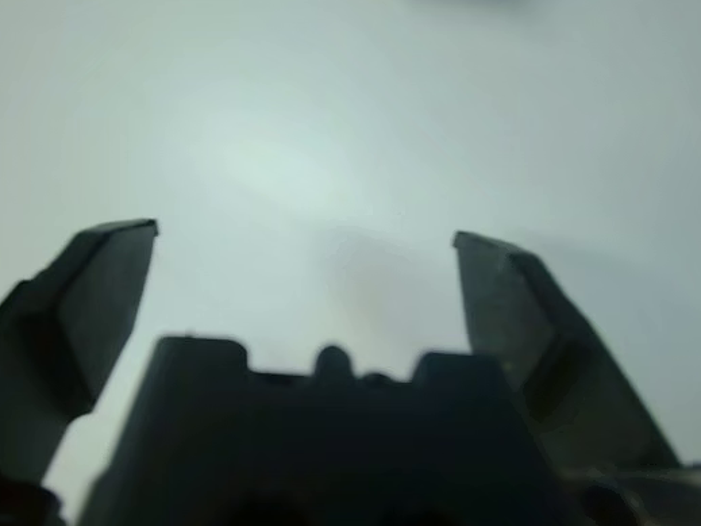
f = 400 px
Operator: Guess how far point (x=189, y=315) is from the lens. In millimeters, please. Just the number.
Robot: 182
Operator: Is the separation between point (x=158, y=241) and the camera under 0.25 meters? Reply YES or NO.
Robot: YES
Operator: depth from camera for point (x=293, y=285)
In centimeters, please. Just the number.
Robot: 17.6
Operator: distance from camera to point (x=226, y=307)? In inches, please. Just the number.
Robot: 7.1
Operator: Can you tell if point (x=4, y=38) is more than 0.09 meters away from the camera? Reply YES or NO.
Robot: YES
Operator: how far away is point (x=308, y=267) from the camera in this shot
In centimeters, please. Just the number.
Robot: 17.7
